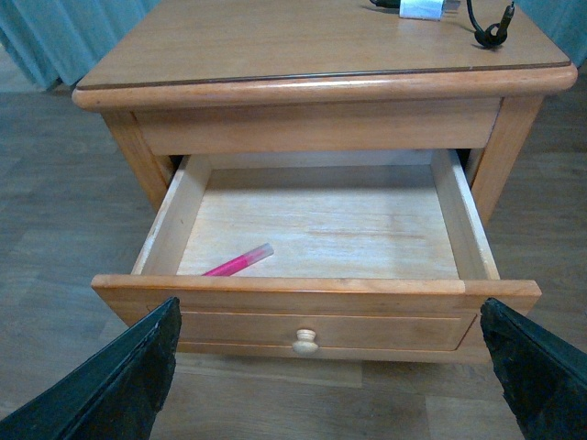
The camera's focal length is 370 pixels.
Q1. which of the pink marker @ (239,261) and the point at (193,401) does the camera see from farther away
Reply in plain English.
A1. Given the pink marker @ (239,261) and the point at (193,401), the farther one from the lens is the point at (193,401).

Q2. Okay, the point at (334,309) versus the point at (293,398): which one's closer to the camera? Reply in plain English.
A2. Between the point at (334,309) and the point at (293,398), the one that comes first in depth is the point at (334,309).

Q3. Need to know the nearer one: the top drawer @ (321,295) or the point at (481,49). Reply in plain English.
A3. Comparing the top drawer @ (321,295) and the point at (481,49), the smaller distance from the camera belongs to the top drawer @ (321,295).

